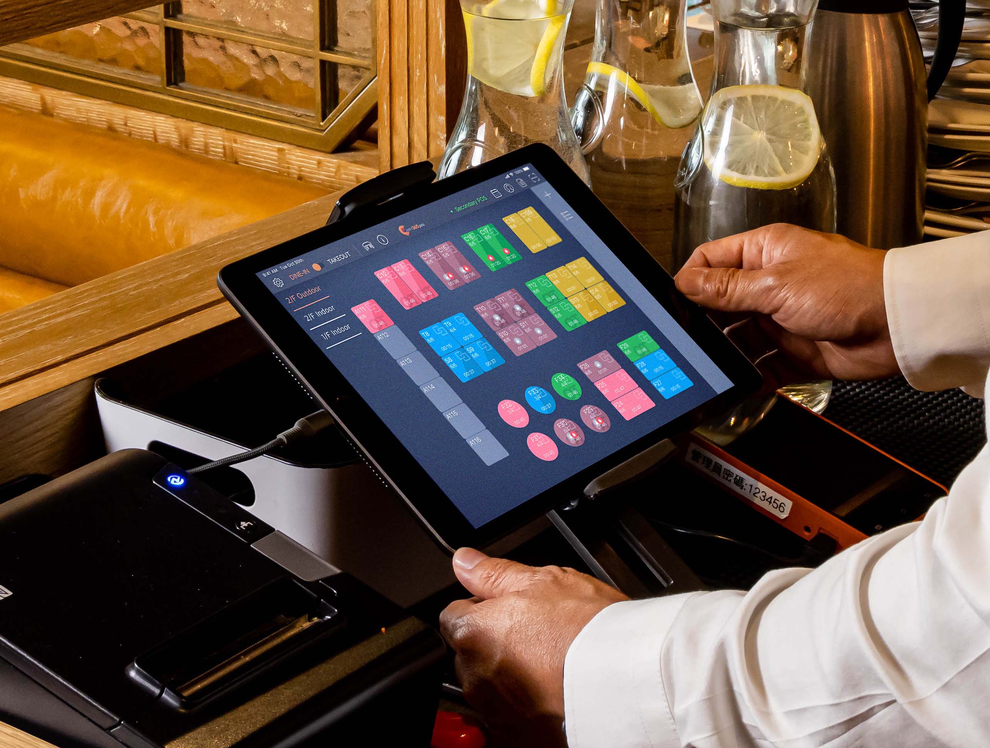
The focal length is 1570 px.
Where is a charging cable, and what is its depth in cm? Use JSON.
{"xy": [279, 440], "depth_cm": 77.0}
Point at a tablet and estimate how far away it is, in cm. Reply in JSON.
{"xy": [488, 343], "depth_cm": 79.9}
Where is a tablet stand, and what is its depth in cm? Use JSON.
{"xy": [588, 515], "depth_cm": 81.1}
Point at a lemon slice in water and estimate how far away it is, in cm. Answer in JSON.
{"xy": [761, 136], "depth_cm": 95.0}
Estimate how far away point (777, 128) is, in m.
0.95
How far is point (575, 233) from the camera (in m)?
0.86
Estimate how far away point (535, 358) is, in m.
0.81
